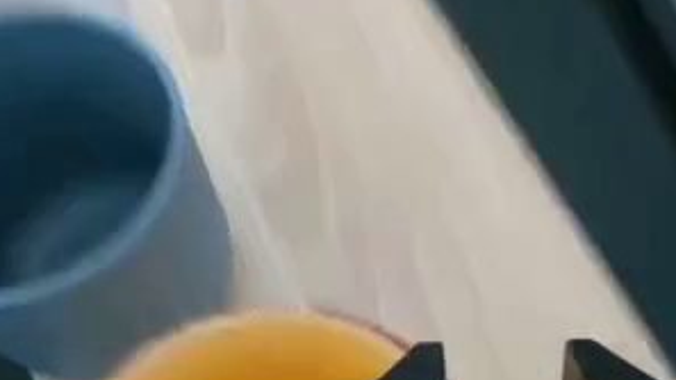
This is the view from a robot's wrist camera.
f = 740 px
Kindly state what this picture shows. The picture shows a blue cup-like container and a yellow-orange rounded object against a pale surface, with dark gripper tips at the lower edge.
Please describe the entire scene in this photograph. The photograph is a blurry close view of a blue cup-like container at the left and a yellow-orange rounded object at the bottom, with a pale, wood-like surface behind them. A dark area runs diagonally along the right side. Two dark gripper tips are visible at the bottom edge.
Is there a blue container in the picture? Yes, a blue container is visible.
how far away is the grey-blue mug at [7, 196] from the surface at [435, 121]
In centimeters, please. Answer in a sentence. The surface at [435, 121] and the grey-blue mug at [7, 196] sit about 15.9 centimetres from each other.
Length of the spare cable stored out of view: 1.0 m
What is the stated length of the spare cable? The stated length of the spare cable is 1.0 m.
